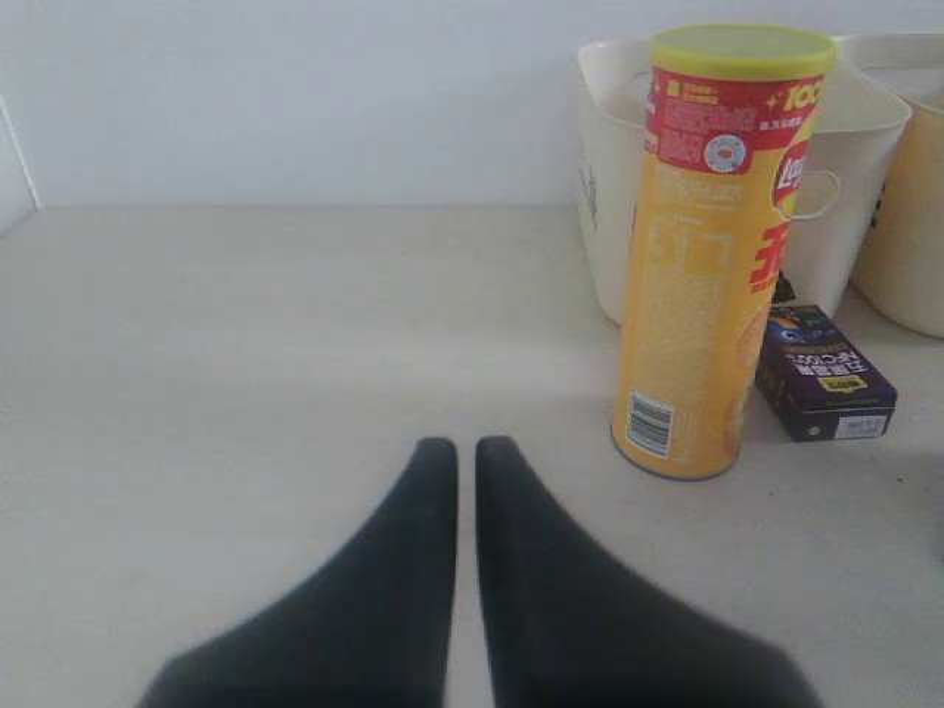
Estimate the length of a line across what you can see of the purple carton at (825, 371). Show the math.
Real span ≈ 5.7 cm
Endpoints: (777, 417), (853, 346)
Apparent span = √((853 − 777)² + (417 − 346)²) = 104 px
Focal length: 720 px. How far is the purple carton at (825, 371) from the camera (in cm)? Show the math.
Depth = focal length × real span / apparent span = 720 × 5.7 / 104 = 39.5 cm
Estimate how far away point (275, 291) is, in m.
0.547
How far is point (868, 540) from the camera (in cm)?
33.2
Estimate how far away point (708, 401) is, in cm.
34.0
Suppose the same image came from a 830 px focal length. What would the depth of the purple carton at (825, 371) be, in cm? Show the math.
Depth = focal length × real span / apparent span = 830 × 5.7 / 104 = 45.5 cm
